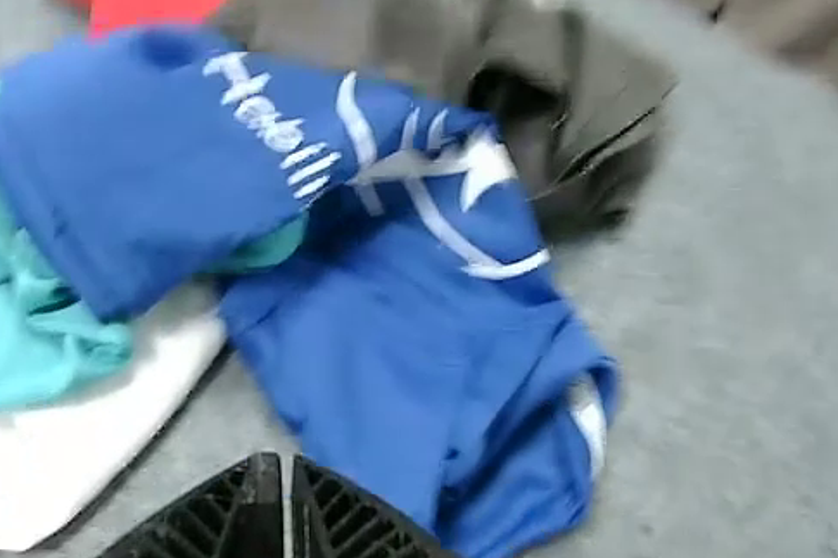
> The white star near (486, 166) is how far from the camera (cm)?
roughly 32.5 centimeters
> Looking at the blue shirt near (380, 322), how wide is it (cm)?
roughly 12.3 centimeters
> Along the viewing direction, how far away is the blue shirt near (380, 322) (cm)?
roughly 31.3 centimeters
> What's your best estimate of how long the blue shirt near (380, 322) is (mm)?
roughly 259 millimeters
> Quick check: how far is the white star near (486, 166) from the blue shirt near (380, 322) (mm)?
roughly 80 millimeters
